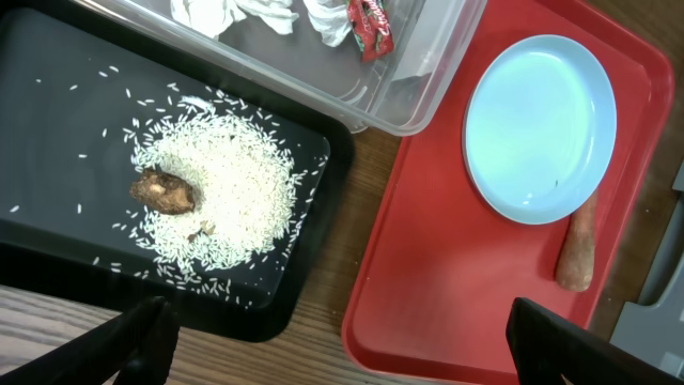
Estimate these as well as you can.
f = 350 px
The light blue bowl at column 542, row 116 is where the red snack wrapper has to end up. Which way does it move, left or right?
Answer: right
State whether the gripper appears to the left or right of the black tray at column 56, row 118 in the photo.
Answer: right
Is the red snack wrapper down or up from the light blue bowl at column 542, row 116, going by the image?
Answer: up
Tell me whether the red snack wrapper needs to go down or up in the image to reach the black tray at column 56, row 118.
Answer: down
